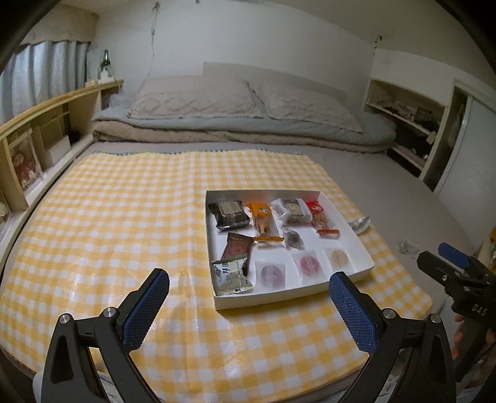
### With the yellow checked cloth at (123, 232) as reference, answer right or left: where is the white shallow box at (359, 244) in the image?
right

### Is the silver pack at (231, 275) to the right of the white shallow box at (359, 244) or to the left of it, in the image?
left

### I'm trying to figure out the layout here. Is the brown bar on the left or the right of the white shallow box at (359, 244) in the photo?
left

